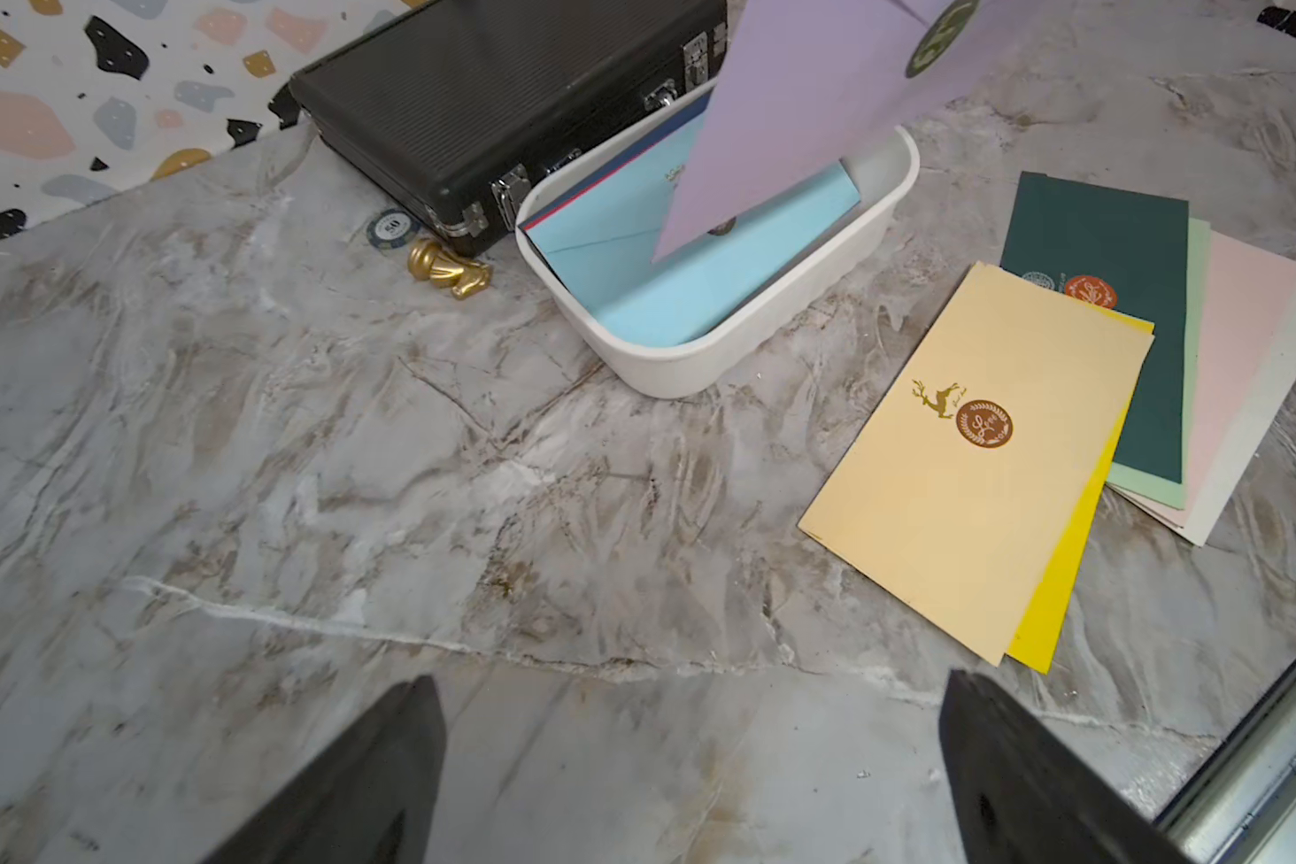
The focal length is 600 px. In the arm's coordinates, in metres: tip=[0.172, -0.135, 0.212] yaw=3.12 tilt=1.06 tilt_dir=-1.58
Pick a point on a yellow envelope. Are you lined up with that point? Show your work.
Yellow envelope: at (1049, 608)
Going straight down, the gripper lands at: (699, 765)
Error right in the picture ~ 0.173 m
Error up in the picture ~ 0.061 m
Picture right, in the arm's axes = (cos(yaw), sin(yaw)) = (cos(3.12), sin(3.12)) = (-1.000, 0.022)
Picture up, in the arm's axes = (-sin(yaw), cos(yaw)) = (-0.022, -1.000)
Move = error right * picture right + error up * picture up = 0.173 * (-1.000, 0.022) + 0.061 * (-0.022, -1.000) = (-0.174, -0.057) m
Goal = tip + move = (0.172, -0.135) + (-0.174, -0.057) = (-0.002, -0.192) m
Length of the move = sqrt((-0.174)**2 + (-0.057)**2) = 0.183 m
Lined up (within 0.02 m)? 0.183 >= 0.02, so no
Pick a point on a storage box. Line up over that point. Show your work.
Storage box: at (729, 352)
Going straight down, the gripper lands at: (699, 765)
Error right in the picture ~ 0.018 m
Error up in the picture ~ 0.184 m
Picture right, in the arm's axes = (cos(yaw), sin(yaw)) = (cos(3.12), sin(3.12)) = (-1.000, 0.022)
Picture up, in the arm's axes = (-sin(yaw), cos(yaw)) = (-0.022, -1.000)
Move = error right * picture right + error up * picture up = 0.018 * (-1.000, 0.022) + 0.184 * (-0.022, -1.000) = (-0.022, -0.184) m
Goal = tip + move = (0.172, -0.135) + (-0.022, -0.184) = (0.150, -0.319) m
Length of the move = sqrt((-0.022)**2 + (-0.184)**2) = 0.185 m
Lined up already (within 0.02 m)? 0.185 >= 0.02, so no
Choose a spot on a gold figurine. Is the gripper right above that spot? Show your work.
Gold figurine: at (450, 266)
Going straight down, the gripper lands at: (699, 765)
Error right in the picture ~ -0.168 m
Error up in the picture ~ 0.269 m
Picture right, in the arm's axes = (cos(yaw), sin(yaw)) = (cos(3.12), sin(3.12)) = (-1.000, 0.022)
Picture up, in the arm's axes = (-sin(yaw), cos(yaw)) = (-0.022, -1.000)
Move = error right * picture right + error up * picture up = -0.168 * (-1.000, 0.022) + 0.269 * (-0.022, -1.000) = (0.162, -0.273) m
Goal = tip + move = (0.172, -0.135) + (0.162, -0.273) = (0.334, -0.408) m
Length of the move = sqrt(0.162**2 + (-0.273)**2) = 0.317 m
Lined up (within 0.02 m)? 0.317 >= 0.02, so no
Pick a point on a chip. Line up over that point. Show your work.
Chip: at (390, 226)
Going straight down, the gripper lands at: (699, 765)
Error right in the picture ~ -0.226 m
Error up in the picture ~ 0.317 m
Picture right, in the arm's axes = (cos(yaw), sin(yaw)) = (cos(3.12), sin(3.12)) = (-1.000, 0.022)
Picture up, in the arm's axes = (-sin(yaw), cos(yaw)) = (-0.022, -1.000)
Move = error right * picture right + error up * picture up = -0.226 * (-1.000, 0.022) + 0.317 * (-0.022, -1.000) = (0.219, -0.322) m
Goal = tip + move = (0.172, -0.135) + (0.219, -0.322) = (0.391, -0.457) m
Length of the move = sqrt(0.219**2 + (-0.322)**2) = 0.389 m
Lined up already (within 0.02 m)? 0.389 >= 0.02, so no
